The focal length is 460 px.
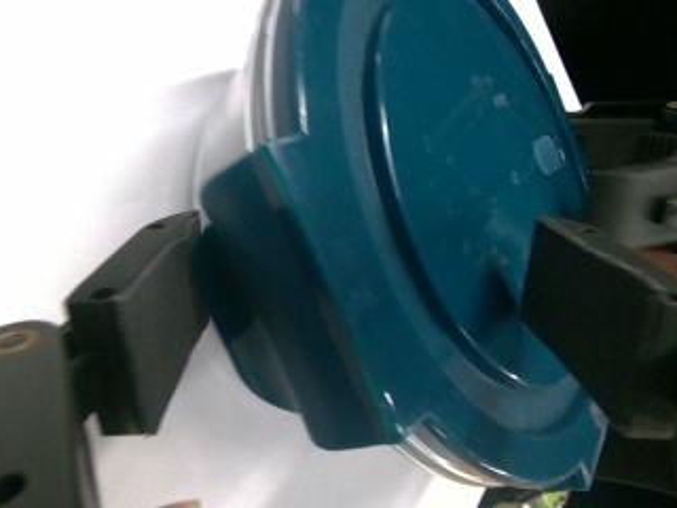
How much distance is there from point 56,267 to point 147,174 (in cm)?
3.5

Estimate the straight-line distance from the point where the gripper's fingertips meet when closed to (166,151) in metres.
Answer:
0.063

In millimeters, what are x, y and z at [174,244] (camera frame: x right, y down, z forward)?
(-27, -2, 77)

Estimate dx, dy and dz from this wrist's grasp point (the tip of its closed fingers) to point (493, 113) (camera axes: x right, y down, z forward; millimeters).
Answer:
(33, -30, 4)

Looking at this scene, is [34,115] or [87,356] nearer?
[87,356]

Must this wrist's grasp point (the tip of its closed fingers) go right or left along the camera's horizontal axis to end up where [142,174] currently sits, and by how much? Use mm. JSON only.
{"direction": "left", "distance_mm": 57}

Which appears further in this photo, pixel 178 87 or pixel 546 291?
pixel 178 87

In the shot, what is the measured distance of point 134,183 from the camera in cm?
12.2

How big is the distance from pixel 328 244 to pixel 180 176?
8.3cm

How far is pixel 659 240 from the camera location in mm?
150

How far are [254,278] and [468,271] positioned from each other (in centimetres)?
5.0

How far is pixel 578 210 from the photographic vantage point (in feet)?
0.497

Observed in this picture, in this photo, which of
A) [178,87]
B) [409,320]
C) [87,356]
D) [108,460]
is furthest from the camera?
[178,87]

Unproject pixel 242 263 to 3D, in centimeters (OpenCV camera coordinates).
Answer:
(-1.6, 0.2, 7.6)

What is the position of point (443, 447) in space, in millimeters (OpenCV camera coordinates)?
(20, 37, 88)

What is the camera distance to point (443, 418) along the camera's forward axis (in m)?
0.088

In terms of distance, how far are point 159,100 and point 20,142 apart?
0.040 metres

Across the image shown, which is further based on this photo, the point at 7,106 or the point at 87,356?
the point at 7,106

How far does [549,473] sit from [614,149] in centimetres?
14.3

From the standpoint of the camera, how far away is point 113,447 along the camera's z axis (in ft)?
0.341

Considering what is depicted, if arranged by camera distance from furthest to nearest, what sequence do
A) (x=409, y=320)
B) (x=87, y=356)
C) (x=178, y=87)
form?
1. (x=178, y=87)
2. (x=409, y=320)
3. (x=87, y=356)

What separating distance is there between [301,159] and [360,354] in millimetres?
32

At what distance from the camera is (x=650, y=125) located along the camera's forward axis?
0.183 metres

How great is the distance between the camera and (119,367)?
0.203ft

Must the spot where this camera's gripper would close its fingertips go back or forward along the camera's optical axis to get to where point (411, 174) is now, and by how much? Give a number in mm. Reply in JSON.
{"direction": "back", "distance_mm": 23}

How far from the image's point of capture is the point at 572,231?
9.5cm

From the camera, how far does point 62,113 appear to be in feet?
0.370
